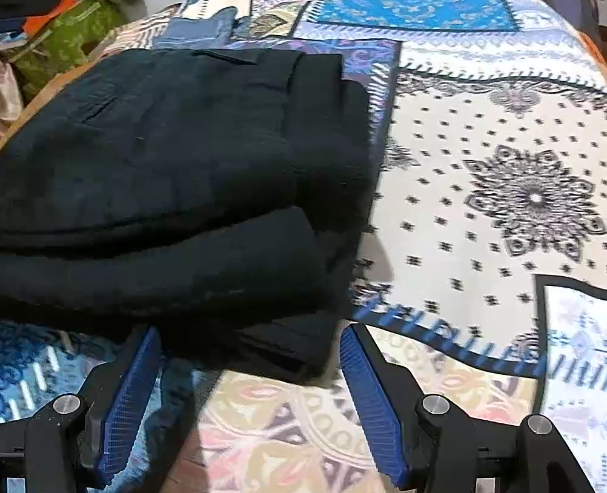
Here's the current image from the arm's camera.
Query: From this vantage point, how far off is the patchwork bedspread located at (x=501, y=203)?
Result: Depth: 213mm.
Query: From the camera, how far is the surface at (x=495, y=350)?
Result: It's roughly 151mm from the lens.
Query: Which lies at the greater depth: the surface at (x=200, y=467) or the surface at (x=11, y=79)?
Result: The more distant is the surface at (x=11, y=79).
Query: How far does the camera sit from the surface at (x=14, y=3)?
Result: The surface at (x=14, y=3) sits about 87mm away.
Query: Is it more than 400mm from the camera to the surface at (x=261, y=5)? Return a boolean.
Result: True
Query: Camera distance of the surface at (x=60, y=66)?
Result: 1247mm, roughly.
